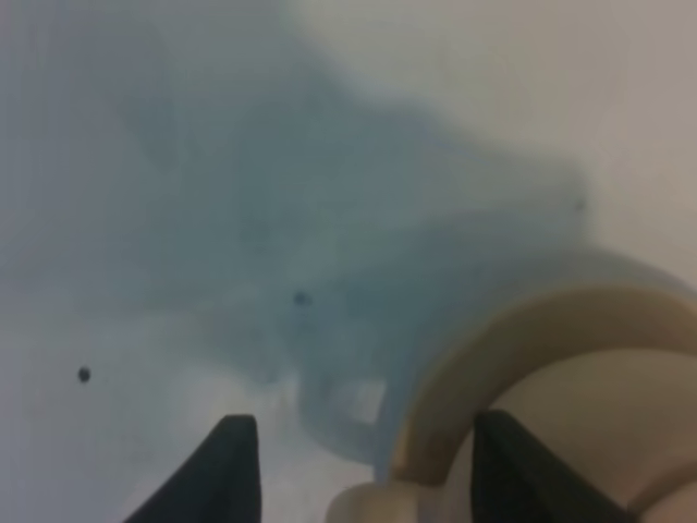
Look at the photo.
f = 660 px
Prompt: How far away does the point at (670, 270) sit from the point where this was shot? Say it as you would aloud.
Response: eighteen centimetres

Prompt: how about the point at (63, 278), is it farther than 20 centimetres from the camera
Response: no

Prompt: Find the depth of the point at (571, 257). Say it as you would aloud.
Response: eighteen centimetres

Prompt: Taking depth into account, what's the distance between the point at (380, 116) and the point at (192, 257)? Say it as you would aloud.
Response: six centimetres

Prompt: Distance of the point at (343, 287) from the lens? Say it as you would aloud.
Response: seventeen centimetres

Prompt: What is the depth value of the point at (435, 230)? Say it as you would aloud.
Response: eighteen centimetres

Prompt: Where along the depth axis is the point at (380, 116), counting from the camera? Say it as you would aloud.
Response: seventeen centimetres

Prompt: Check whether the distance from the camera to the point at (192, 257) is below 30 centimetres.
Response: yes

